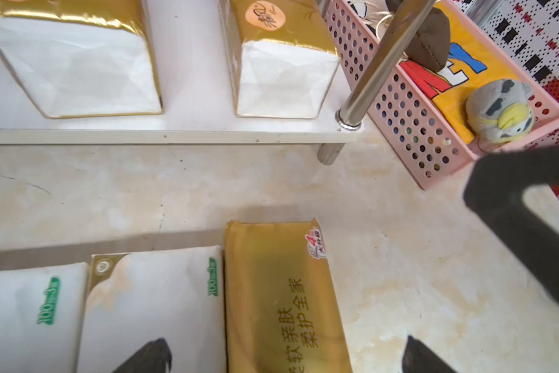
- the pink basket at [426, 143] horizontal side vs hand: right
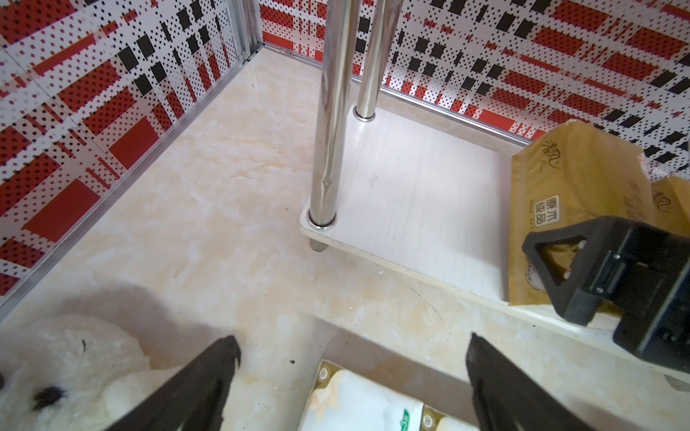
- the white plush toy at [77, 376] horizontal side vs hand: left
